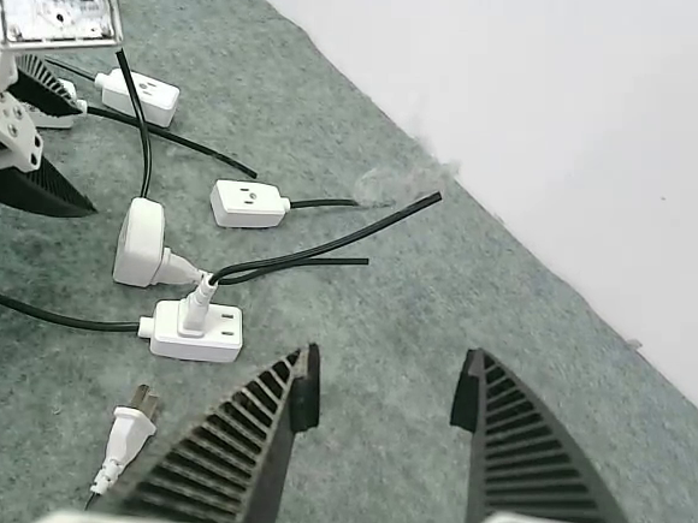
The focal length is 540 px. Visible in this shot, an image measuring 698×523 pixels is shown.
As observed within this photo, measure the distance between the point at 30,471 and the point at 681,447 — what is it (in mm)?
516

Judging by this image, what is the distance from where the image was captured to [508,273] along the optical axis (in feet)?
1.73

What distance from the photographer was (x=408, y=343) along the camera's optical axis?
406mm

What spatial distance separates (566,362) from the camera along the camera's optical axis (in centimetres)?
48.4

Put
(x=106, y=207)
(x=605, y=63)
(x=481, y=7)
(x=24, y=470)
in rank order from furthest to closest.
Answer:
(x=481, y=7) > (x=605, y=63) > (x=106, y=207) > (x=24, y=470)

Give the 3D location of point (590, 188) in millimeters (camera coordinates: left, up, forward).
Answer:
(-235, 72, 524)

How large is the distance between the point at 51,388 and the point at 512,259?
42.1 cm

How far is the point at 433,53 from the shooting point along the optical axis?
1.819ft

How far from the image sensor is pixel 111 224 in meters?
0.35

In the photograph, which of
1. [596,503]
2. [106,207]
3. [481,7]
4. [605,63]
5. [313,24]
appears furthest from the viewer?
[313,24]

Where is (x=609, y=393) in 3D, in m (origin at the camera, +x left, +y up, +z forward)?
(-0.237, -0.120, 0.487)

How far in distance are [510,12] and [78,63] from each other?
1.217ft

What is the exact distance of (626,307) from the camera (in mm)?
553

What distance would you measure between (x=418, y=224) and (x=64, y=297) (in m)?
0.30

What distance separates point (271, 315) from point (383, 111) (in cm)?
33.2

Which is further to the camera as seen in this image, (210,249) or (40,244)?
(210,249)

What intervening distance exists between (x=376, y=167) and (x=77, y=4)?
1.209ft

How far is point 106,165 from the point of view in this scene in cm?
37.5

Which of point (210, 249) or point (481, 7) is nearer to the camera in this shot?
point (210, 249)

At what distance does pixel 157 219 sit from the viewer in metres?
0.33

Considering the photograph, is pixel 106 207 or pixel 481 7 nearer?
pixel 106 207

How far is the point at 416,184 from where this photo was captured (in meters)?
0.55

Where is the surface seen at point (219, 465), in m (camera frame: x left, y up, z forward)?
(0.022, -0.034, 0.091)
